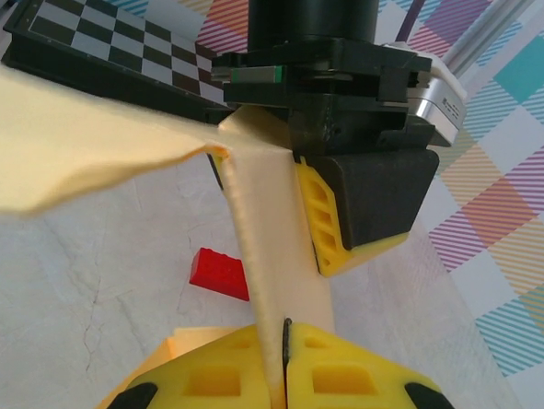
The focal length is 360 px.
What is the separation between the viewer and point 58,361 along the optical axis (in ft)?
0.80

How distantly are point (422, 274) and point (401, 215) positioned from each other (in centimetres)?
47.8

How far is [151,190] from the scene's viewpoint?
39.0 cm

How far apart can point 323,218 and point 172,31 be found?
1.873ft

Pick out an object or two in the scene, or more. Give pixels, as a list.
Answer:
- box [271, 254]

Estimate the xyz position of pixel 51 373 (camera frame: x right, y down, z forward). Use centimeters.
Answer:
(-14.7, 11.3, 23.8)

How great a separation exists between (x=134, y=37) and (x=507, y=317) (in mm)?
670

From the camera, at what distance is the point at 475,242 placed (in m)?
0.60

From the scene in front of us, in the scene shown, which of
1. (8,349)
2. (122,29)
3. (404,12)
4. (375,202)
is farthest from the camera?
(404,12)

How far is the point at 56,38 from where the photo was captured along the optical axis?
408 millimetres

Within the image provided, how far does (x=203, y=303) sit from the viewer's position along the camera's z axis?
334 millimetres

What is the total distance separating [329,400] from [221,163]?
1.78 inches

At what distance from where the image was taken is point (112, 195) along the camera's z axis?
359 mm

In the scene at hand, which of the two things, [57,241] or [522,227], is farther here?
[522,227]

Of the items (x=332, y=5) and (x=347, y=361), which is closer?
(x=347, y=361)

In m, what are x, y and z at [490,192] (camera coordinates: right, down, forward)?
(0.367, -0.019, 0.601)

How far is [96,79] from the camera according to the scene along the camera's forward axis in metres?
0.43

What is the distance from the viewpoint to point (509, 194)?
1.876 ft
